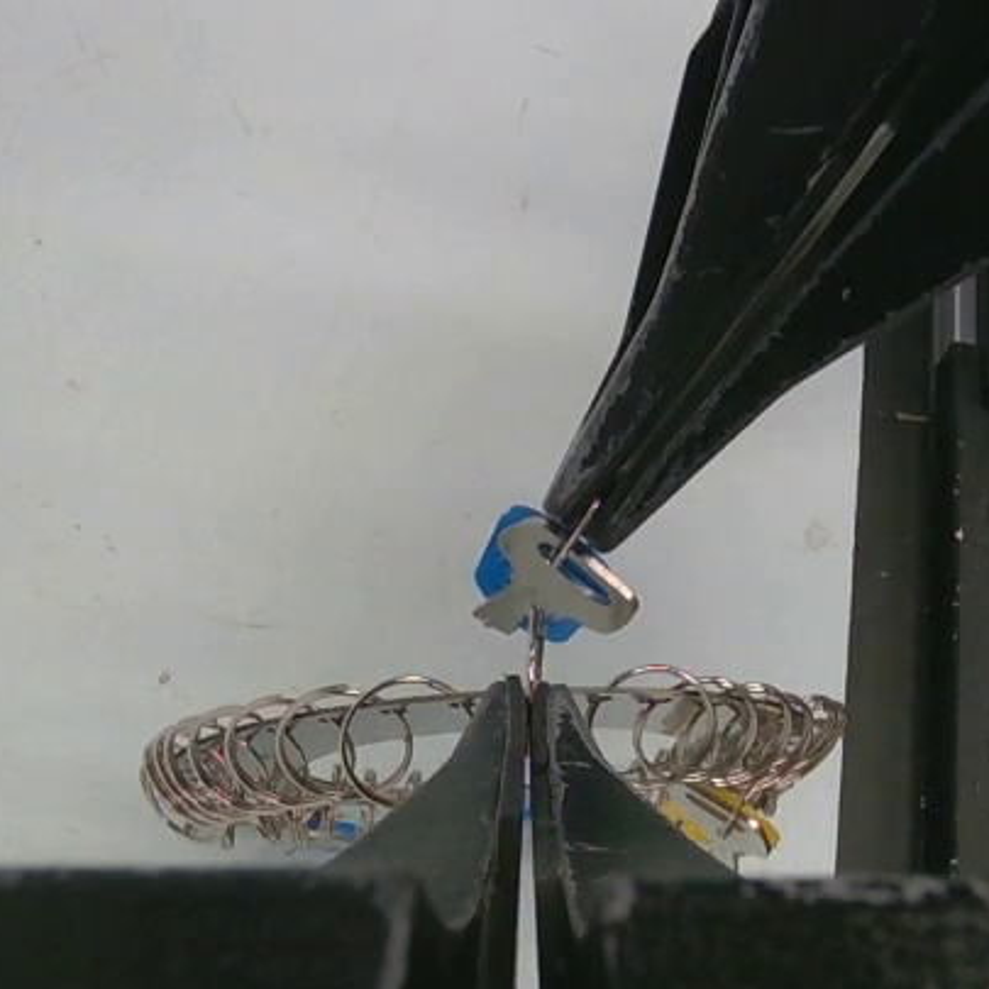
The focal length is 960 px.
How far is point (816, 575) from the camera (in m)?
0.38
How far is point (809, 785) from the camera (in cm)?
35.1
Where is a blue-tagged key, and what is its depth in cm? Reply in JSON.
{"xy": [521, 584], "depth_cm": 15.4}
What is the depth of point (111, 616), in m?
0.35
